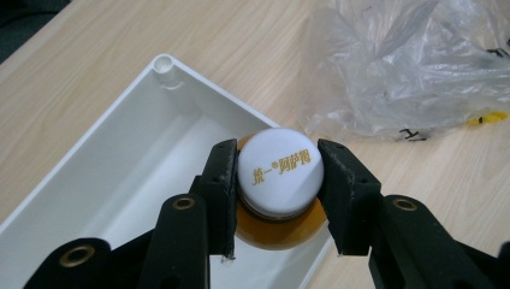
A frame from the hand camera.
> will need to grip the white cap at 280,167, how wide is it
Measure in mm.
29
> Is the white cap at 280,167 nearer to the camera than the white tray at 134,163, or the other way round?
white cap
